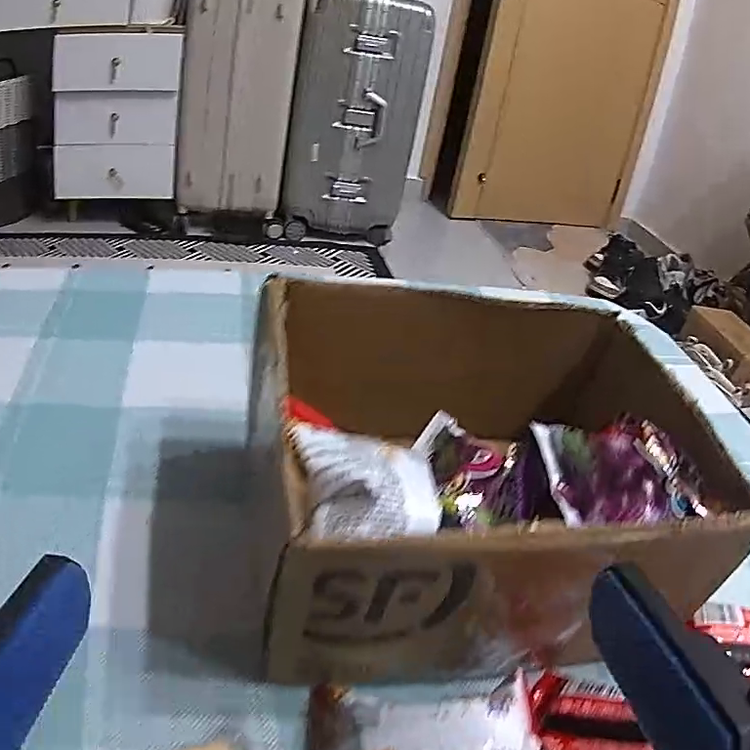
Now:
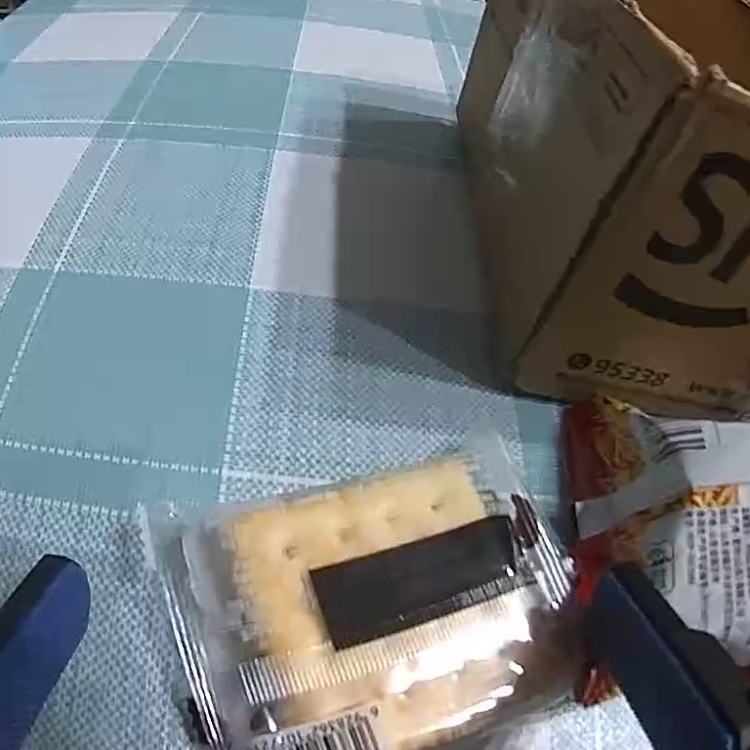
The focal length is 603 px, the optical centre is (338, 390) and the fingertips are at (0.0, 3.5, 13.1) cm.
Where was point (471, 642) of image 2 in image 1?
out of view
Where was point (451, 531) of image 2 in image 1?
out of view
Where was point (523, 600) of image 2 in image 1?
out of view
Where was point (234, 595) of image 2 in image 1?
out of view
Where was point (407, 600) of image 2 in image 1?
out of view
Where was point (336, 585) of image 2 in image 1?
out of view
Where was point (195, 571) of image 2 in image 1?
out of view
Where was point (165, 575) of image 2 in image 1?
out of view
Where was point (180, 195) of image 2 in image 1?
[38, 549]
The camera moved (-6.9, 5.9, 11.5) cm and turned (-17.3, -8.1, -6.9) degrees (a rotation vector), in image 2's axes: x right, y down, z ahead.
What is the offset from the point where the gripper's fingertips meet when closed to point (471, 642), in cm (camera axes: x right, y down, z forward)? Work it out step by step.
Same point in image 1: out of view, so can't triangulate
Depth: about 14.3 cm
Right of the camera: about 3.4 cm
Down from the camera: about 6.5 cm
From the fingertips = (right, down, depth) - fingertips = (3.4, 6.5, 14.3) - (0.0, 3.5, 13.1) = (3.4, 3.0, 1.2) cm
Between the fingers? no
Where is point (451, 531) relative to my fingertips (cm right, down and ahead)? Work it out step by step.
Same point in image 1: out of view, so can't triangulate
Depth: about 15.8 cm
Right of the camera: about 3.1 cm
Down from the camera: about 3.8 cm
From the fingertips = (right, down, depth) - fingertips = (3.1, 3.8, 15.8) - (0.0, 3.5, 13.1) = (3.1, 0.3, 2.7) cm
Between the fingers? no
